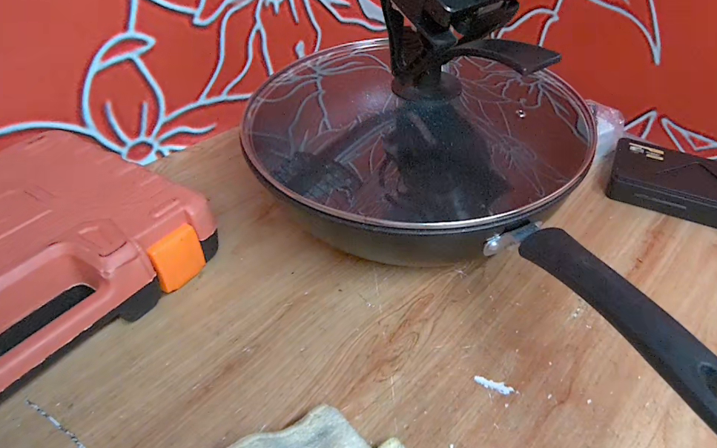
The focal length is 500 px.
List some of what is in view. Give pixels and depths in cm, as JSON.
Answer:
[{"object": "dark frying pan", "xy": [405, 236], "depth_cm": 33.9}]

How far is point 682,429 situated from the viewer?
0.973 feet

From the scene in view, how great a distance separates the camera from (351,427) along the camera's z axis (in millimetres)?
314

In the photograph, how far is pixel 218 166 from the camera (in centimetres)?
56.4

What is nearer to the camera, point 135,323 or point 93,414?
point 93,414

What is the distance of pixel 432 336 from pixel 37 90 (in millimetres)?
404

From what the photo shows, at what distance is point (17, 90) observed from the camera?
50.6 cm

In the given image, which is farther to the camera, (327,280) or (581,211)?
(581,211)

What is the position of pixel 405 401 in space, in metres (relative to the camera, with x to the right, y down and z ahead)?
(0.035, 0.111, 0.343)

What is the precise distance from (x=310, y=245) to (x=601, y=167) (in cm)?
32.8

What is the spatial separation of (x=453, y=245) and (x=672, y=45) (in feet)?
1.479

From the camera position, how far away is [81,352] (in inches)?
15.90

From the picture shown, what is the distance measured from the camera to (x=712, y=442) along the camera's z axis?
0.288 metres

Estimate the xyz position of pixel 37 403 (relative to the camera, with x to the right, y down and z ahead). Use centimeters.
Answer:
(-19.0, 10.2, 37.9)

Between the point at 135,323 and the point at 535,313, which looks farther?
the point at 135,323

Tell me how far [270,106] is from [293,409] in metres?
0.245

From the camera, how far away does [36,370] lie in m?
0.397

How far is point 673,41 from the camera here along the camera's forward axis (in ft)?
1.791
